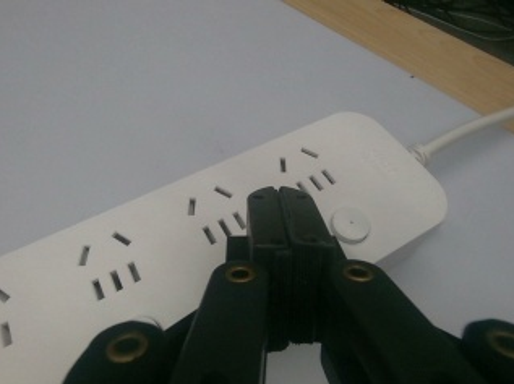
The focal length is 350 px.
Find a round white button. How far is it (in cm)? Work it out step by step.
Location: (351, 226)
Opposite edges: (336, 211), (363, 238)
Size in the image = √((363 - 336)² + (238 - 211)²) = 38 px
Physical size ≈ 1.4 cm
Distance = focal length × physical size / size in the image = 350 × 1.4 / 38 = 12.9 cm
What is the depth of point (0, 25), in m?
0.246
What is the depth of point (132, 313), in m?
0.112
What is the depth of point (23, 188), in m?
0.174
